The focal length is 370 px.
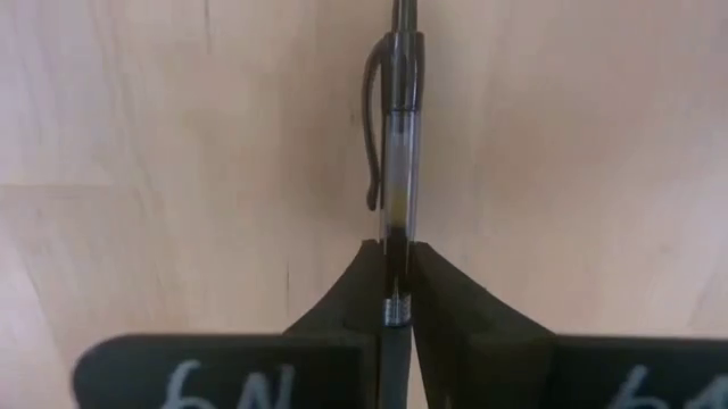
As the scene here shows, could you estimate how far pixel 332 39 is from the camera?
9.4 centimetres

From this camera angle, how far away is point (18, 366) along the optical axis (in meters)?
0.133

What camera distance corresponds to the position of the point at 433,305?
75 mm

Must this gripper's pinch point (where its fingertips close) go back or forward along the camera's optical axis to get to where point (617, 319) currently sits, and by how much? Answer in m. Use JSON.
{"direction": "forward", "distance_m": 0.027}

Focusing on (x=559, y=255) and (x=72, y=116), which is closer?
(x=72, y=116)

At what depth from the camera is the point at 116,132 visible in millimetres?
101

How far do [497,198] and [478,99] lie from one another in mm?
31

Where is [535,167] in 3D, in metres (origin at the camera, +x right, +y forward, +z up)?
(0.052, 0.111, 0.011)

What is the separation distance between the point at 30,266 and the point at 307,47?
112 millimetres

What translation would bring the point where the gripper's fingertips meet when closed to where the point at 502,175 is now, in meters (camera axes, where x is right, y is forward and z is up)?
(0.032, 0.002, 0.027)

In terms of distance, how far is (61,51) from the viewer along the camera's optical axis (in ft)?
0.303

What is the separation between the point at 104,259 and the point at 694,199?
19.0 cm

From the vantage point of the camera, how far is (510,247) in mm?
121

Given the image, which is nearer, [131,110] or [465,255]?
[131,110]

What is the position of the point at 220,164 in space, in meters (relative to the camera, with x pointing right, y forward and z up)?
(-0.041, 0.106, 0.011)

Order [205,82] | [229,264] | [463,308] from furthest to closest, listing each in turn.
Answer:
[229,264] > [205,82] > [463,308]

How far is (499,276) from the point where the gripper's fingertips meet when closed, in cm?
4.1

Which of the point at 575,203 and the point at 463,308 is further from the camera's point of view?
the point at 575,203

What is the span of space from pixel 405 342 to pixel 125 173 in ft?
0.300

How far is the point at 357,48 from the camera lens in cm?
9.5

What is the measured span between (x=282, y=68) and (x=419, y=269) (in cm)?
6.2

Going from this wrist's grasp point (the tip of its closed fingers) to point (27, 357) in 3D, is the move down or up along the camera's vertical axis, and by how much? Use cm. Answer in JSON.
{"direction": "down", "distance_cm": 3.6}

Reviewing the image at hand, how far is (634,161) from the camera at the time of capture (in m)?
0.111

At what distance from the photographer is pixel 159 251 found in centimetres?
11.6

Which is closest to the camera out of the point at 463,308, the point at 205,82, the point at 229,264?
the point at 463,308

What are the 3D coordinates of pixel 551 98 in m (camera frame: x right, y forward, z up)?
(0.053, 0.102, 0.030)
